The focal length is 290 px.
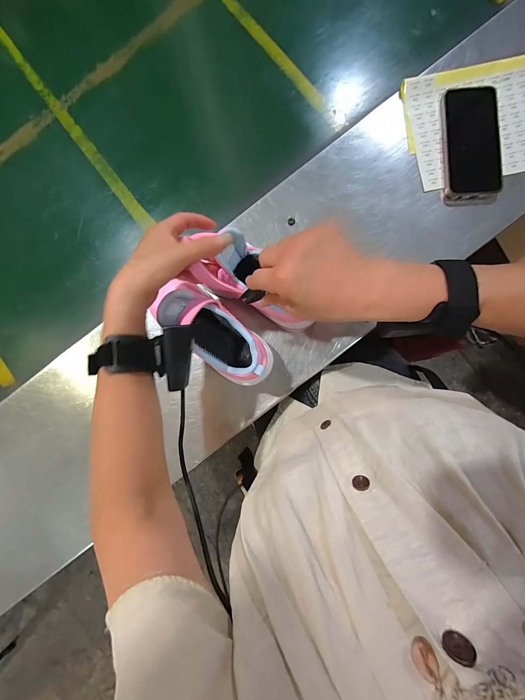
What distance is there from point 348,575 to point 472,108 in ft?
1.957

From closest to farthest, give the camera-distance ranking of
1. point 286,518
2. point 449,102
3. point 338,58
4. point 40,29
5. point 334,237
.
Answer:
point 286,518 < point 334,237 < point 449,102 < point 338,58 < point 40,29

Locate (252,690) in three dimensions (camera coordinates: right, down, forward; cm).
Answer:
(-0.5, 17.9, 15.1)

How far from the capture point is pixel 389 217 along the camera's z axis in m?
0.431

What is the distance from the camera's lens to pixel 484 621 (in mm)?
131

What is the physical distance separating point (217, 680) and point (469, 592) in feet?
0.475

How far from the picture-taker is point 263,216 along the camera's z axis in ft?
1.461

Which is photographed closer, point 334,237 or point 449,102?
point 334,237

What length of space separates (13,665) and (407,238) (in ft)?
6.364

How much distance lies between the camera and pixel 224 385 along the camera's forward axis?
436 millimetres

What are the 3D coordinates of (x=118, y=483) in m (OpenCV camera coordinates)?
(-0.124, 0.115, 0.247)

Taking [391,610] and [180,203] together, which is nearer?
[391,610]

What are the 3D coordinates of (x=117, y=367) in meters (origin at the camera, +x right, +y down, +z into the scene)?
(-0.134, 0.016, 0.266)

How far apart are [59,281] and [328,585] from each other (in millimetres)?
546

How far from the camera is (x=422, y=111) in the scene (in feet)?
1.409

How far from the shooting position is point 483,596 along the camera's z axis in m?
0.138

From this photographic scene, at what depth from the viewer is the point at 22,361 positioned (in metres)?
0.481

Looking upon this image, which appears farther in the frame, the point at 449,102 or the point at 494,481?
the point at 449,102

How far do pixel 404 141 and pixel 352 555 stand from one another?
1.749 ft

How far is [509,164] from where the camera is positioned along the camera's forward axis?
1.363 feet

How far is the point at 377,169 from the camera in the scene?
1.423ft

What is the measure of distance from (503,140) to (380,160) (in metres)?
0.174

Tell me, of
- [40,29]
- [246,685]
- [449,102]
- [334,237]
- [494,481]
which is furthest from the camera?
[40,29]
